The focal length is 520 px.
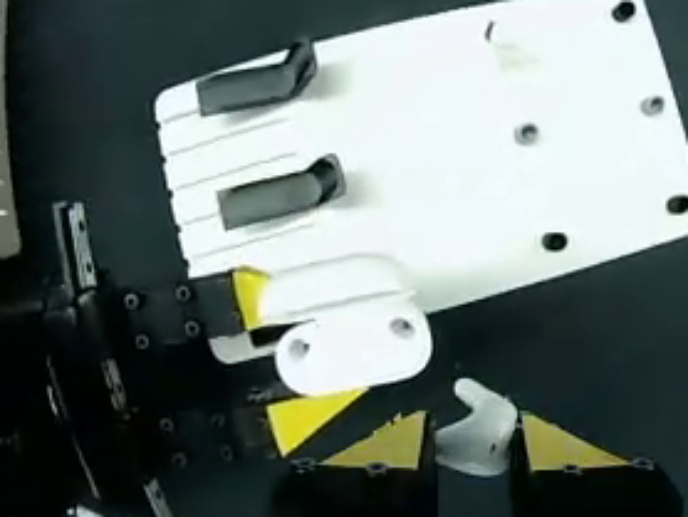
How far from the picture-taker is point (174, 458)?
17.5 cm

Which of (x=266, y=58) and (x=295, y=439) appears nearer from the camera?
(x=295, y=439)

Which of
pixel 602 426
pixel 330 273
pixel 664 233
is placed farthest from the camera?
pixel 602 426

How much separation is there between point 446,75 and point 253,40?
0.116 m

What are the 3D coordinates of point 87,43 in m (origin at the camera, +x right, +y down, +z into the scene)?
(-0.180, -0.135, 0.301)

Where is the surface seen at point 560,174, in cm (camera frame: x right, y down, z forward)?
(11.6, -4.6, 26.2)

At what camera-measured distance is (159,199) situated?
11.79 inches

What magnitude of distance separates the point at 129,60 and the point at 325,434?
25.7 cm

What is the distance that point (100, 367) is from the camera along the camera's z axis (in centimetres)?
17.3

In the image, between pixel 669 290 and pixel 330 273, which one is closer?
pixel 330 273

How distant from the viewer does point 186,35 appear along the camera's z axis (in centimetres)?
29.1

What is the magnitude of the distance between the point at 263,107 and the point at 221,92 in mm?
31

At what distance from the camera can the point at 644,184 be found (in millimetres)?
256

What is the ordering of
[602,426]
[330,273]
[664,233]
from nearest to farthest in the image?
[330,273] → [664,233] → [602,426]

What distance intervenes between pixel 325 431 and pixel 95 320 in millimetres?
172

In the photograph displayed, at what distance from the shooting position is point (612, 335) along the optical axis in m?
0.274

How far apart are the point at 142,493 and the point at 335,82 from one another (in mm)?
220

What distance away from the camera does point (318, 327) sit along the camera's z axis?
0.535 ft

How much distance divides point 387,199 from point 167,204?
132 mm

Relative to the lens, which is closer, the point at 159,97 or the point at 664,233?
the point at 664,233

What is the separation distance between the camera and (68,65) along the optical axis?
0.303 m

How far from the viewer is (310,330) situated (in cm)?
16.3

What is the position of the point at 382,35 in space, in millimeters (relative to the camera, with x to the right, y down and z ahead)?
(17, -122, 269)
